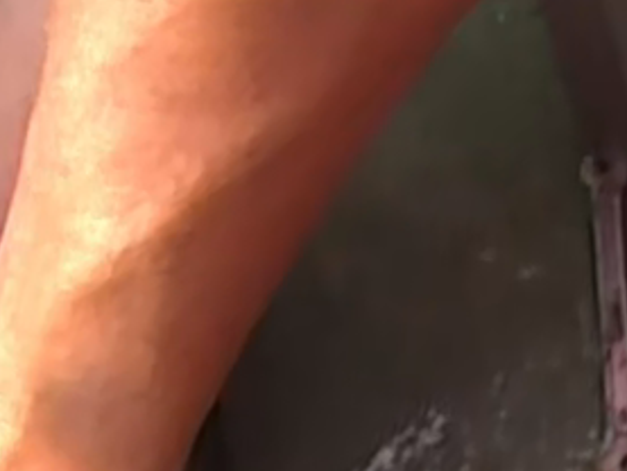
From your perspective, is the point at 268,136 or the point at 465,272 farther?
the point at 465,272

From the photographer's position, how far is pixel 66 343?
11.35 inches

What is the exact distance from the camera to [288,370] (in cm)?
45.3

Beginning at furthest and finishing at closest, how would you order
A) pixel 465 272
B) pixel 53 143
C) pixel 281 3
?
pixel 465 272, pixel 53 143, pixel 281 3

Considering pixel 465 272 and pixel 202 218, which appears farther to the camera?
pixel 465 272

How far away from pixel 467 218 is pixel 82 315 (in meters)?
0.21

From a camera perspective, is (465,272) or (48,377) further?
(465,272)

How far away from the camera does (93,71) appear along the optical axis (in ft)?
0.89

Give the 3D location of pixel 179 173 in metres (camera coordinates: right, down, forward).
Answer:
(-0.023, -0.011, 0.269)

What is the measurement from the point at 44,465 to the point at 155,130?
0.242 feet

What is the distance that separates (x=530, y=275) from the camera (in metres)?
0.47

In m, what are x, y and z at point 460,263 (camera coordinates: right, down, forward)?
(0.045, 0.009, 0.471)

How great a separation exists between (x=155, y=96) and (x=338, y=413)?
0.671ft

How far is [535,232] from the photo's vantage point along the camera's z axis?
477 millimetres

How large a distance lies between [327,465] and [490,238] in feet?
0.28

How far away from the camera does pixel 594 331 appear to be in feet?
1.55

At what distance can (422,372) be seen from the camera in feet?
1.51

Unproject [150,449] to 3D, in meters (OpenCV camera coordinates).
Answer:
(-0.031, 0.041, 0.298)

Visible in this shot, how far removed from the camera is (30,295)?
29.2 centimetres

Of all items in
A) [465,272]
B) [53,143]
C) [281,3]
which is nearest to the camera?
[281,3]

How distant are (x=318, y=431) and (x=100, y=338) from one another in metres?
0.17

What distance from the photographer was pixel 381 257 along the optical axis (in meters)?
0.47
